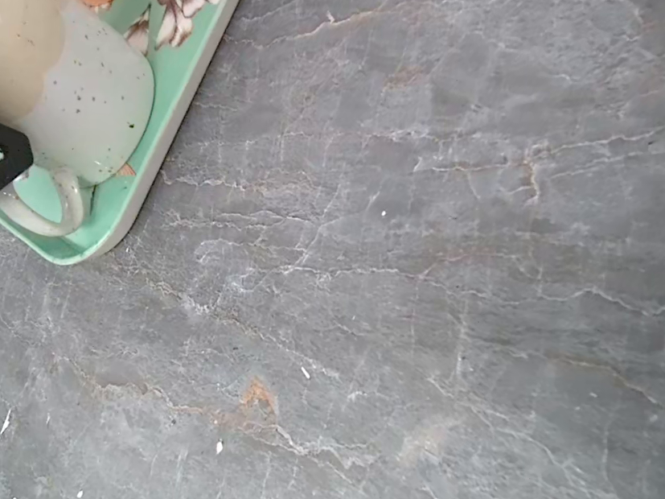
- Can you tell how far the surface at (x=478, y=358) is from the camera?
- 20.0cm
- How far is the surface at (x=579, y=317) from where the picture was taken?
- 19.1cm
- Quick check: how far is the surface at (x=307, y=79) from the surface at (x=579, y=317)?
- 16.2cm
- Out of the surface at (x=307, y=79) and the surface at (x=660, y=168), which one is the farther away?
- the surface at (x=307, y=79)
